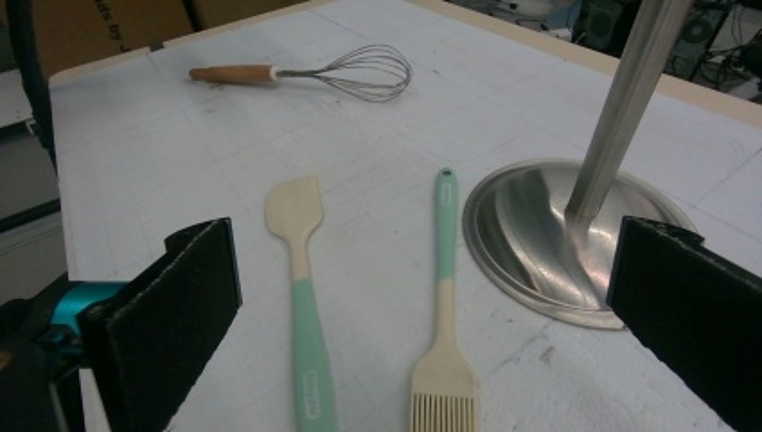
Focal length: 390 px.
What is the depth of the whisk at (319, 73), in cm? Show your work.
Real size ≈ 26.4 cm
Edges: (189, 73), (410, 73)
Size in pixels = 410 − 189 = 221 px
Distance from the camera = focal length × real size / size in pixels = 390 × 26.4 / 221 = 46.6 cm
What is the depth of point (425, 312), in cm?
22.4
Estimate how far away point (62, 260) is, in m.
1.143
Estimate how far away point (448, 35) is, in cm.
51.1
